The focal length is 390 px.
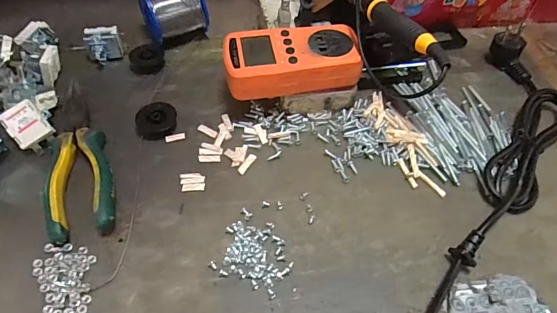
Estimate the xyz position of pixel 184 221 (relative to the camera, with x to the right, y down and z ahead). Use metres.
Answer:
(-0.079, 0.055, 0.330)

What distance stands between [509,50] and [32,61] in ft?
1.683

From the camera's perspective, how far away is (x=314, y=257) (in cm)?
31.0

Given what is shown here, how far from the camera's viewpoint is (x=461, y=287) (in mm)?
297

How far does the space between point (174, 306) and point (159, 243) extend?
5.3 centimetres

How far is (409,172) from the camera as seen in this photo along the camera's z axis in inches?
14.14

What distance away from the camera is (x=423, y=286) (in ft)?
0.978

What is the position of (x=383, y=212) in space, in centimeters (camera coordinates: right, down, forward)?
(9.1, 4.8, 33.8)

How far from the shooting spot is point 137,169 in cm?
35.8

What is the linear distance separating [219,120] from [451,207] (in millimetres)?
231

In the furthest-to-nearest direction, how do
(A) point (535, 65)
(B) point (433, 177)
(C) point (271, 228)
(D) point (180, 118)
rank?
(A) point (535, 65) → (D) point (180, 118) → (B) point (433, 177) → (C) point (271, 228)

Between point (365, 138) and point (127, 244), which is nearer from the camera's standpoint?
point (127, 244)

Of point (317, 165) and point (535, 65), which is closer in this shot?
point (317, 165)

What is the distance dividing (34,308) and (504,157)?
40.2 cm

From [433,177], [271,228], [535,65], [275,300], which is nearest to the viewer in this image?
[275,300]

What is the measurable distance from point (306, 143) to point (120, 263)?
0.632 feet

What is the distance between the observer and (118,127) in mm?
387

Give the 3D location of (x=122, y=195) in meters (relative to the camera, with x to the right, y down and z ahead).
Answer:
(-0.135, 0.034, 0.341)

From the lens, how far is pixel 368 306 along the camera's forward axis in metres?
0.287

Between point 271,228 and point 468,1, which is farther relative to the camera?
point 468,1

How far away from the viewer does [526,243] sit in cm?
31.9

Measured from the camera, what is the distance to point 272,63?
35.5 cm

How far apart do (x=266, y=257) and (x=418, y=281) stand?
11.8 cm
